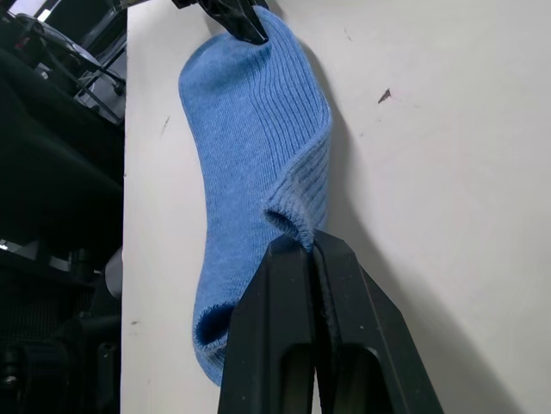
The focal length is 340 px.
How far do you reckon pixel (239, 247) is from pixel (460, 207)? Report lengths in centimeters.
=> 8.3 centimeters
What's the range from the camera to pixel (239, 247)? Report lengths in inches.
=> 5.4 inches
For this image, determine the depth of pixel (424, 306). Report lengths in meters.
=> 0.107 meters
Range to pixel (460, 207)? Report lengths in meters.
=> 0.113 meters
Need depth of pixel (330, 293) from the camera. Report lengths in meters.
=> 0.066 meters
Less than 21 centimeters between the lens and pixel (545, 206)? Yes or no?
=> Yes
